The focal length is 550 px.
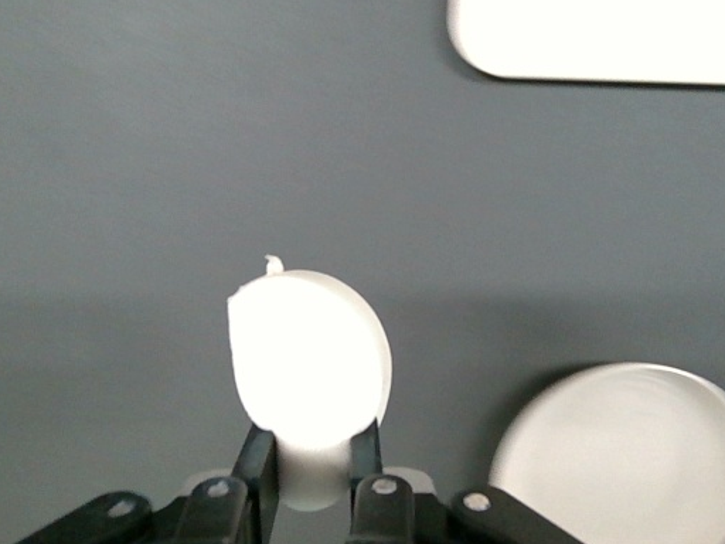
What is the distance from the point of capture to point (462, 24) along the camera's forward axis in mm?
361

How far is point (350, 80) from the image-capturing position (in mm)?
371

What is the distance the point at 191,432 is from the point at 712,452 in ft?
1.329

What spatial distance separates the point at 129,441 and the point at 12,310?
13.2 cm

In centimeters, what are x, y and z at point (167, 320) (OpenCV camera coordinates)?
(-14.4, 3.6, 40.4)

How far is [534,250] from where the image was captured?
40.1 cm

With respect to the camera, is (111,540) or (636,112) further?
(636,112)

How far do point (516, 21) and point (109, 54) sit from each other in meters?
0.273

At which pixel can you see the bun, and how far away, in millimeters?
(307,359), 144 millimeters

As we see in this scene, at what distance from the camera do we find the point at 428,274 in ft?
1.321

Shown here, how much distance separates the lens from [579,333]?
417mm

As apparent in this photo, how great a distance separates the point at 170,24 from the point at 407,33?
0.519 feet

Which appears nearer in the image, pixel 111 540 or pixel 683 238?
pixel 111 540

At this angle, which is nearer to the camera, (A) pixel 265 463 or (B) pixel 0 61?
(A) pixel 265 463

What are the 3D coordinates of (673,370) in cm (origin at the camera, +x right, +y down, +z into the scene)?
(22.6, 7.1, 40.2)

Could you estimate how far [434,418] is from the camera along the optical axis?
0.428 metres

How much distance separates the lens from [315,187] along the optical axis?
38.6 cm

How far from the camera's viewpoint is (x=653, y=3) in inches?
14.34
